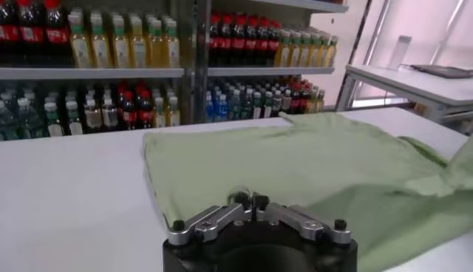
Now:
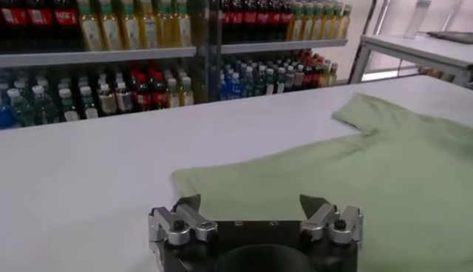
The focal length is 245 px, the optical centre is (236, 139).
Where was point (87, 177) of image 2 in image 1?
[31, 195]
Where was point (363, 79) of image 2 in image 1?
[353, 106]
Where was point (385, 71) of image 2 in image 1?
[373, 99]
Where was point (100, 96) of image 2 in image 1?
[86, 111]
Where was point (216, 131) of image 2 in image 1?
[174, 155]
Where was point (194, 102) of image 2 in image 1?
[180, 121]
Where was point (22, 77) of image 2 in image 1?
[10, 90]
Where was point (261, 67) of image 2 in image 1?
[248, 90]
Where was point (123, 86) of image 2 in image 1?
[109, 102]
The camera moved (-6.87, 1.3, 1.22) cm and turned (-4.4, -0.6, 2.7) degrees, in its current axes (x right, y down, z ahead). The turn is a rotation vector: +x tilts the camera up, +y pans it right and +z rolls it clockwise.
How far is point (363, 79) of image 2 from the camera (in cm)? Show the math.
Same point in image 1: (353, 106)
Lens distortion: small
With the camera's turn undone = (353, 106) rotated by (4.4, 0.6, -2.7) degrees = (356, 81)
Parallax in x = 356 - 363 = -7 px, too small to triangulate
Estimated depth: about 269.5 cm
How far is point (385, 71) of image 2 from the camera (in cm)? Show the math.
Same point in image 1: (373, 99)
Lens distortion: small
With the camera's turn undone = (373, 99) rotated by (4.4, 0.6, -2.7) degrees = (376, 72)
Parallax in x = 376 - 385 = -9 px, too small to triangulate
Estimated depth: about 280.4 cm
